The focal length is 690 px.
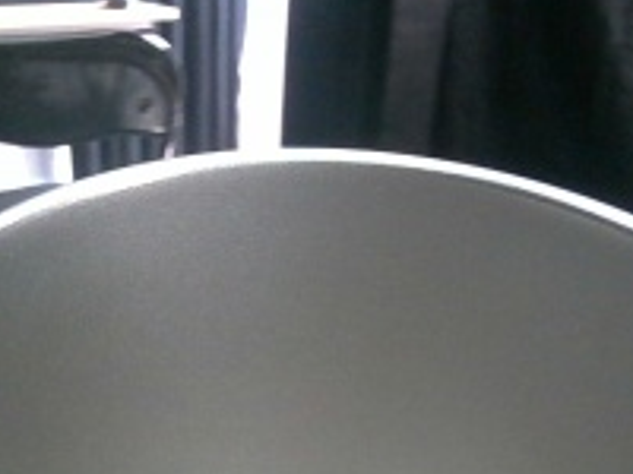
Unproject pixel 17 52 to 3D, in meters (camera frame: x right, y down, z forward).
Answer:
(-0.394, -0.244, 0.880)

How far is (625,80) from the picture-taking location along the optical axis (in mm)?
1205

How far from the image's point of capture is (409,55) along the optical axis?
1417 mm

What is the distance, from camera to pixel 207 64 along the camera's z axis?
223.1cm

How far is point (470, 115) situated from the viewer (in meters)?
1.450

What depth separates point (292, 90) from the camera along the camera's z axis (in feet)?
4.799

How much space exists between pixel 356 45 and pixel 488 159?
350 millimetres

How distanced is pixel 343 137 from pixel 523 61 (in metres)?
0.372

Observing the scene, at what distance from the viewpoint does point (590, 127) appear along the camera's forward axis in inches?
49.77

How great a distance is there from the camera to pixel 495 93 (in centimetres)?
139.8

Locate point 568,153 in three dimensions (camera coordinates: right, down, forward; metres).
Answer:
(0.446, -0.148, 1.308)

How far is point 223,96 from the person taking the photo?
2298mm

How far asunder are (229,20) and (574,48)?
1252 mm

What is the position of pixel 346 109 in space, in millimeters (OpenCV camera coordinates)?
(56, -263, 1461)

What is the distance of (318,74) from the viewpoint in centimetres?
143.9
